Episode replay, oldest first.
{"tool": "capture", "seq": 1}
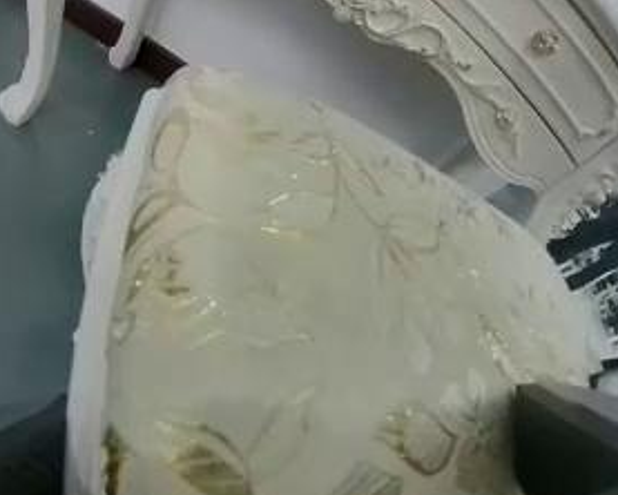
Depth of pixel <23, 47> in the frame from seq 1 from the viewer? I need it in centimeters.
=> Approximately 57.3cm.
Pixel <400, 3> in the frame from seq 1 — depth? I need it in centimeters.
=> Approximately 35.2cm.
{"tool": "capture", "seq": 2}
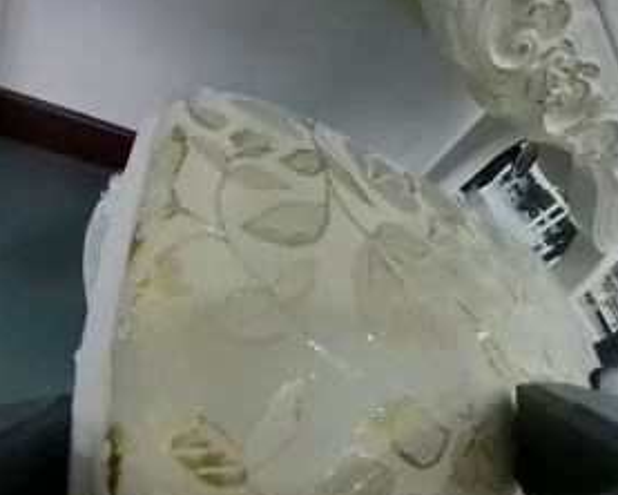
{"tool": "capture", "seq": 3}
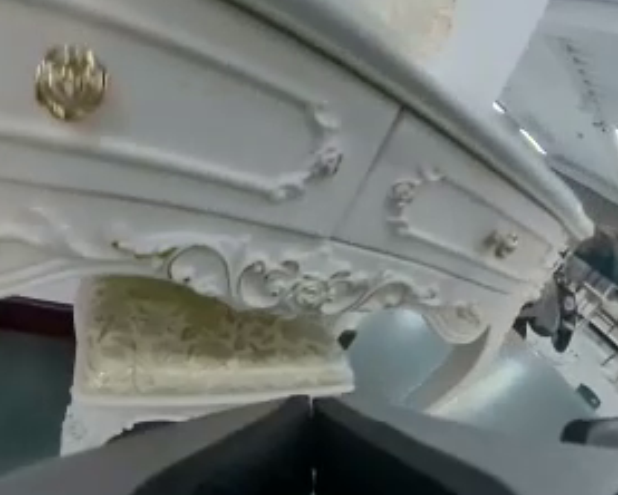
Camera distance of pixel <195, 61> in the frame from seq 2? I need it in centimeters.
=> Approximately 45.5cm.
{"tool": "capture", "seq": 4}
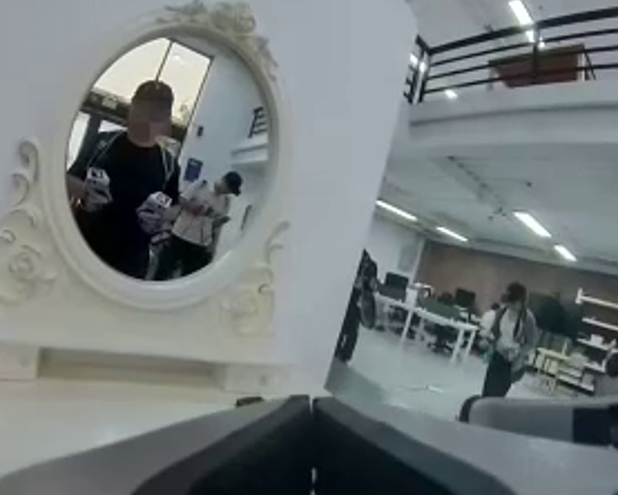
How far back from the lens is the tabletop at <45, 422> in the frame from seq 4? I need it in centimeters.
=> Approximately 43.0cm.
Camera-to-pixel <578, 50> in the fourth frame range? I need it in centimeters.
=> Approximately 234.7cm.
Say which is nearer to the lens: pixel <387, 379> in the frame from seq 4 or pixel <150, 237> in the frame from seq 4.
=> Pixel <150, 237> in the frame from seq 4.
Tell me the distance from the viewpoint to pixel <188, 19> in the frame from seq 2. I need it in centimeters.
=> Approximately 40.0cm.
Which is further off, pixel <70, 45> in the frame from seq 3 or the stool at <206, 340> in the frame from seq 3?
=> The stool at <206, 340> in the frame from seq 3.
